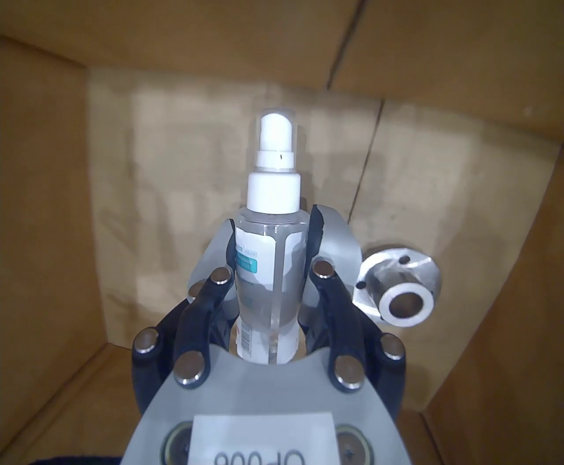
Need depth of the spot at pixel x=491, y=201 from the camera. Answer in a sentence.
The z-distance from the camera to the spot at pixel x=491, y=201 is 126 mm.
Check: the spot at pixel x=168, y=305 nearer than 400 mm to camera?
Yes
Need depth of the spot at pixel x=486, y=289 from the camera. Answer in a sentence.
The distance between the lens and the spot at pixel x=486, y=289 is 140 mm.
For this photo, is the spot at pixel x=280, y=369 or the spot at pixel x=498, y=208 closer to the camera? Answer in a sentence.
Measured from the camera, the closer of the spot at pixel x=280, y=369 and the spot at pixel x=498, y=208 is the spot at pixel x=280, y=369.
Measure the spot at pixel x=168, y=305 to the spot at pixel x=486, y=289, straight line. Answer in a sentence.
As the crow flies, the spot at pixel x=168, y=305 to the spot at pixel x=486, y=289 is 241 mm.
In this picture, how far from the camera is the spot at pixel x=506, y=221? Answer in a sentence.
From where the picture was taken, the spot at pixel x=506, y=221 is about 127 mm away.
